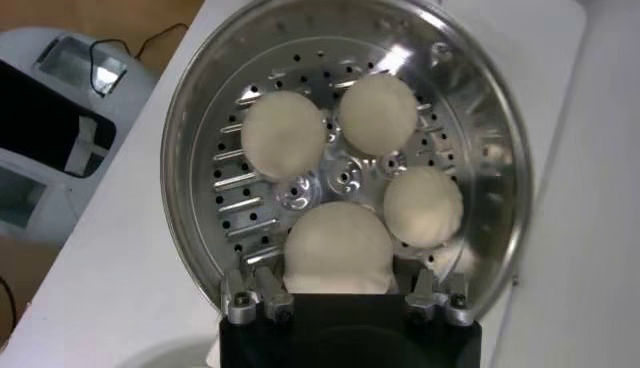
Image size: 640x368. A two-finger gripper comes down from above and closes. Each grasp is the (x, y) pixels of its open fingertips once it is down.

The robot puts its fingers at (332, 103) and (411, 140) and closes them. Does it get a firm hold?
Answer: Yes

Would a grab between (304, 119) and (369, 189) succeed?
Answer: No

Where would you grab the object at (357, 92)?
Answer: [[341, 85], [405, 152]]

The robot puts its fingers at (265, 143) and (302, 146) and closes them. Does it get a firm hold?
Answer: No

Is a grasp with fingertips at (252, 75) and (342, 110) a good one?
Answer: No

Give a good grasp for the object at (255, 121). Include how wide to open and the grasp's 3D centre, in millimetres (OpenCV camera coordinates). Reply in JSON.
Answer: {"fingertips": [[234, 123], [330, 155]], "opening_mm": 90, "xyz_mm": [-37, -43, 301]}

